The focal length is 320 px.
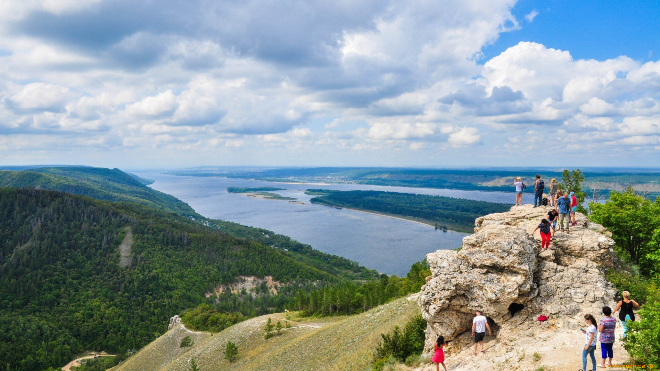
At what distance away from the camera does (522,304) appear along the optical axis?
49.2 feet

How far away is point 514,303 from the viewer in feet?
50.7

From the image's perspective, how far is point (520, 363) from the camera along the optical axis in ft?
38.8

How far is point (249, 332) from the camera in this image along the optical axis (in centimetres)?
4034

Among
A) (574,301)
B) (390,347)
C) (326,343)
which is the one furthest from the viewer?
(326,343)

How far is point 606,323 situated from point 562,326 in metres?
3.71

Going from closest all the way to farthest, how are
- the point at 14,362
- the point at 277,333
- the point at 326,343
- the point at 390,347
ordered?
1. the point at 390,347
2. the point at 326,343
3. the point at 277,333
4. the point at 14,362

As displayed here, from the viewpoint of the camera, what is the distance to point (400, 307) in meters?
28.2

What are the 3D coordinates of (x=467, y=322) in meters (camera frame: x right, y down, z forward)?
(6.62, 6.62, 15.34)

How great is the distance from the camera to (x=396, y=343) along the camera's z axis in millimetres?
17344

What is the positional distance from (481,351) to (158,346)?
58300 mm

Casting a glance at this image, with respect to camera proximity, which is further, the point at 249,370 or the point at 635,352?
the point at 249,370

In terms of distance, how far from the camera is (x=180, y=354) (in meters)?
49.9

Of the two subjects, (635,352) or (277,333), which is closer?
(635,352)

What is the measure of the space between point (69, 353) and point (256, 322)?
64092mm

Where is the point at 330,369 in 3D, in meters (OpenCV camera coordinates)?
(0.05, 11.77, 20.31)

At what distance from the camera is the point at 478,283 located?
14.7 metres

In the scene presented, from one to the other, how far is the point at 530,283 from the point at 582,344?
2842mm

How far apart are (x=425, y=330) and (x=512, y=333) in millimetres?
4351

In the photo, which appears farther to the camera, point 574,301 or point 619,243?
point 619,243

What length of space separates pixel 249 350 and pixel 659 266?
37.5 m

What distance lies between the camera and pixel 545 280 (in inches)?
605

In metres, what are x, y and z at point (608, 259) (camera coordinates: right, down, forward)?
(14.46, 3.84, 16.50)
